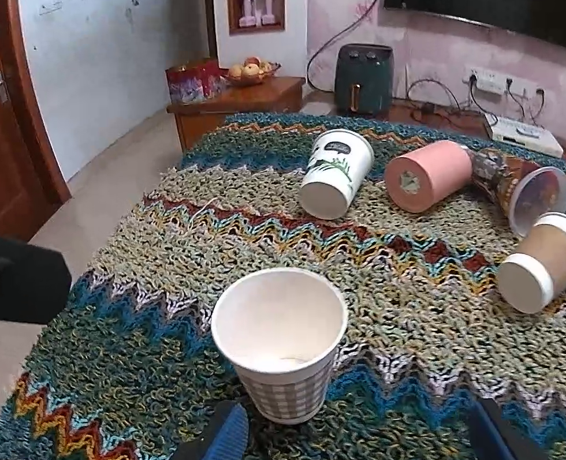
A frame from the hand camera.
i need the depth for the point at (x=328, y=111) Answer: Approx. 148.3cm
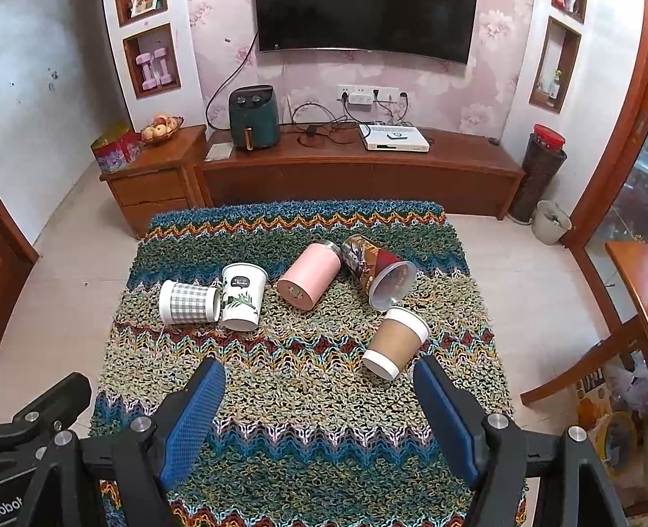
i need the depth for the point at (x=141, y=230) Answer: Approx. 146.7cm
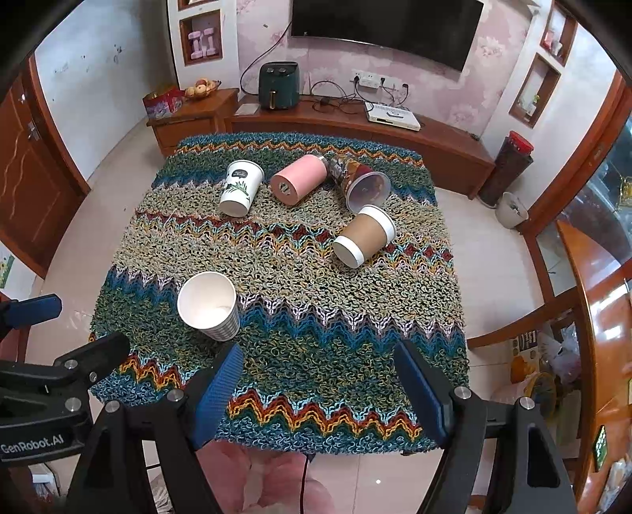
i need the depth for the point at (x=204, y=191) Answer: Approx. 44.0cm
